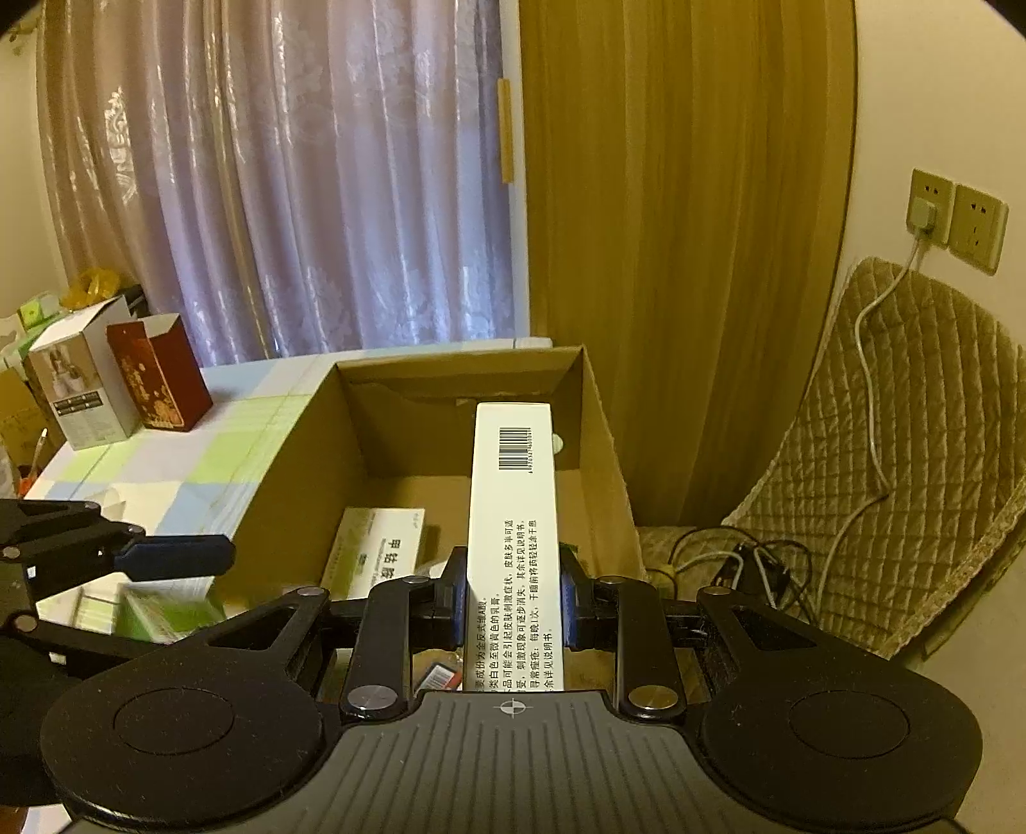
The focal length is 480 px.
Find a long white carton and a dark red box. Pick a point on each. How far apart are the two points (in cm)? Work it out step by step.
Long white carton: at (509, 513), depth: about 12.7 cm
Dark red box: at (160, 376), depth: about 47.9 cm
Offset in the image plane: about 45.3 cm
Depth offset = 47.9 - 12.7 = 35.2 cm
Straight-line distance = sqrt(offset in the image plane^2 + depth offset^2) = sqrt(45.3^2 + 35.2^2) = 57.4 cm
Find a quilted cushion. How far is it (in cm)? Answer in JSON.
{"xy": [898, 449], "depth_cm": 43.9}
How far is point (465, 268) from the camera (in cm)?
143.1
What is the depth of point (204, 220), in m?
1.176
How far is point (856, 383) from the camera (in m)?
0.523
